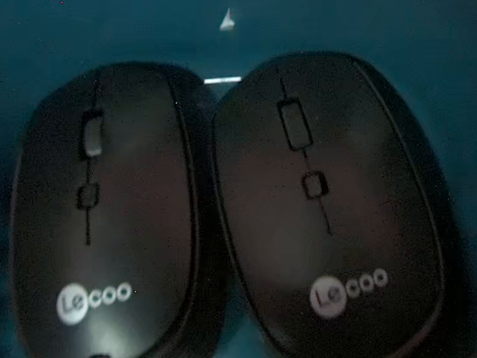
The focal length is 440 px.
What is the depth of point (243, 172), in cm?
13.2
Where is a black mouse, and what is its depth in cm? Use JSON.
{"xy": [120, 270], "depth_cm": 12.0}
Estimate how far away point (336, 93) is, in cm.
13.9
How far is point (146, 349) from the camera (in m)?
0.12
